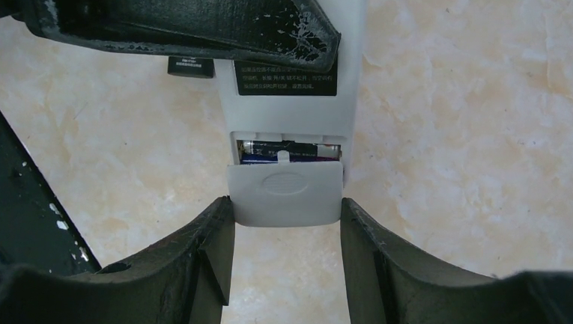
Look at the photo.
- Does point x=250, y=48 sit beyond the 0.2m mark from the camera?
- nope
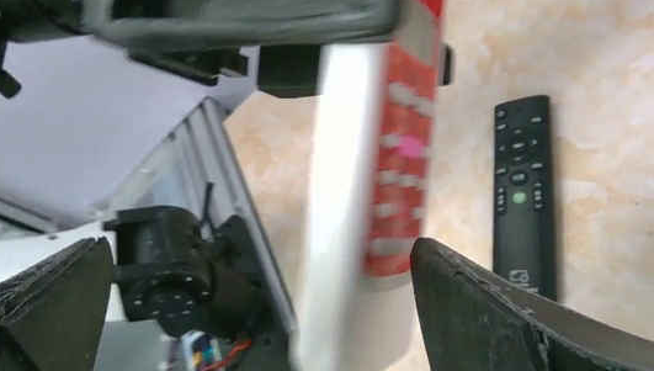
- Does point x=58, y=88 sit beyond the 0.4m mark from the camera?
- yep
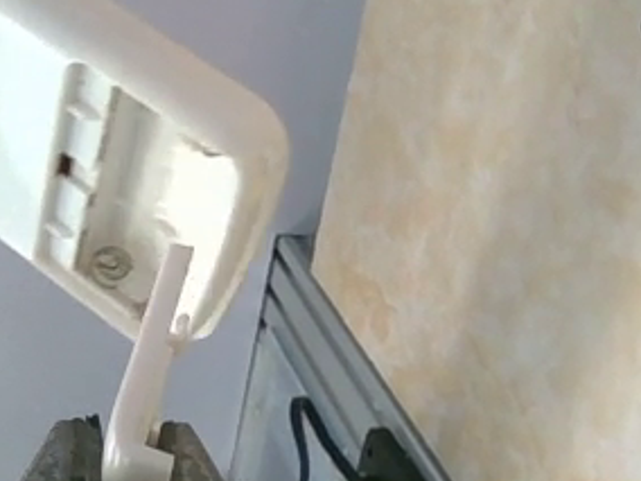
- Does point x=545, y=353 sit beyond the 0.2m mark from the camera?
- yep
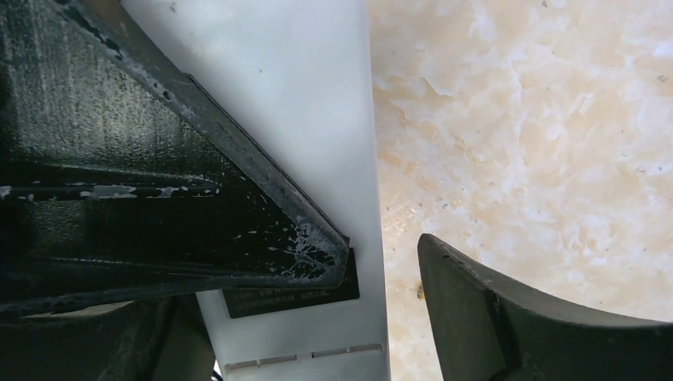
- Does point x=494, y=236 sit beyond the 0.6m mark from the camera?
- nope
